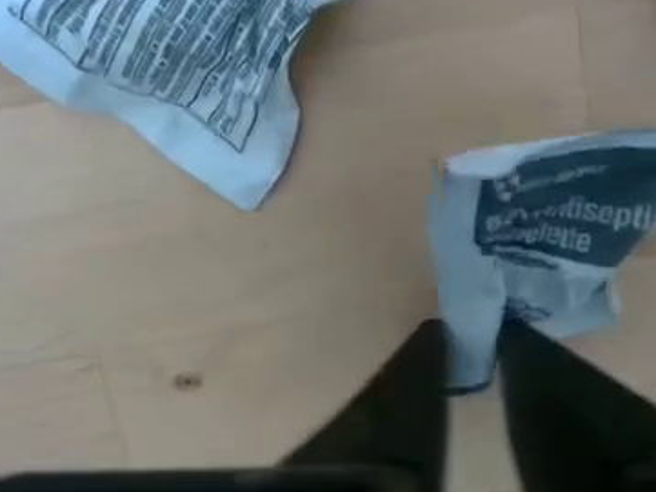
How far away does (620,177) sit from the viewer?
0.085m

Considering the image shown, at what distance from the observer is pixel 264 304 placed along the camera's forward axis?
11.4 centimetres

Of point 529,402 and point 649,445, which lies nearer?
point 649,445

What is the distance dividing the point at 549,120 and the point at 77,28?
81 millimetres

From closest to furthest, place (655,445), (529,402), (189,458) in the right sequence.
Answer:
1. (655,445)
2. (529,402)
3. (189,458)

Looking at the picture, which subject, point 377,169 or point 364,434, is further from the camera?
point 377,169

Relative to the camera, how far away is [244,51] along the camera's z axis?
0.099 metres

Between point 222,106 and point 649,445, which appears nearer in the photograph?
point 649,445

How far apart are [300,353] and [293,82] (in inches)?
1.98

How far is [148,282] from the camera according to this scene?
11.5cm

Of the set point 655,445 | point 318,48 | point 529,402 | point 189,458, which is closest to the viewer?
point 655,445

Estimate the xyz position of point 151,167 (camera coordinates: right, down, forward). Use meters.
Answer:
(-0.031, -0.014, 0.109)

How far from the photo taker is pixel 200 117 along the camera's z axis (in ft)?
0.340

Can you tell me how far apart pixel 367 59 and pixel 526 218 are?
3.9 centimetres

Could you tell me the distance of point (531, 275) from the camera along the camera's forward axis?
9.4cm

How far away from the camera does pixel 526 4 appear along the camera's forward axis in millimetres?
96

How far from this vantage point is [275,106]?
101 mm

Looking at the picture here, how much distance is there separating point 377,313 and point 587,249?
0.041 metres

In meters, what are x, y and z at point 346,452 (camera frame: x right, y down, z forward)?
(0.002, 0.021, 0.061)

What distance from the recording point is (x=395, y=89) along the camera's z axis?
10.2 cm

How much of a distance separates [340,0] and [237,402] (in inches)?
3.04

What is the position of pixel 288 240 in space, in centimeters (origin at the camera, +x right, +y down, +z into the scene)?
(-0.7, -0.1, 11.0)

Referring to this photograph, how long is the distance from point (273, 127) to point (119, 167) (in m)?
0.030
